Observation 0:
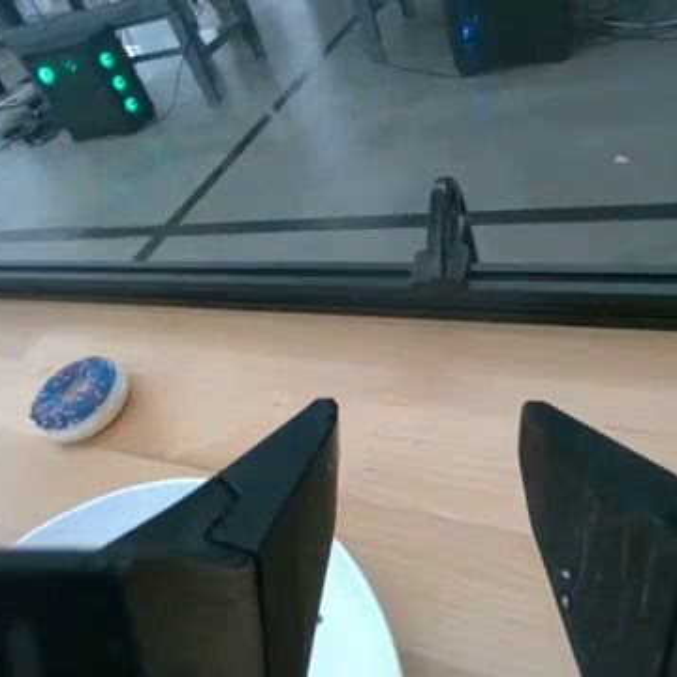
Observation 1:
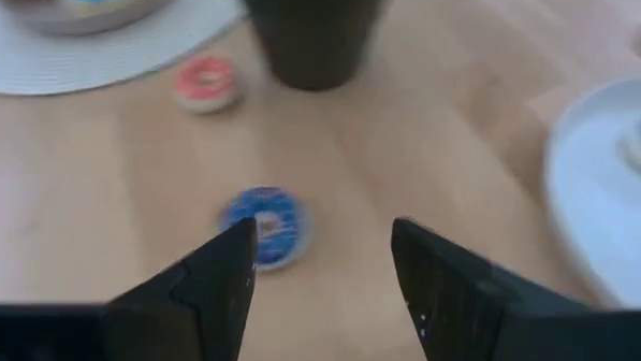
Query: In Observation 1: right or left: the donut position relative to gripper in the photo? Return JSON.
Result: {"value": "left"}
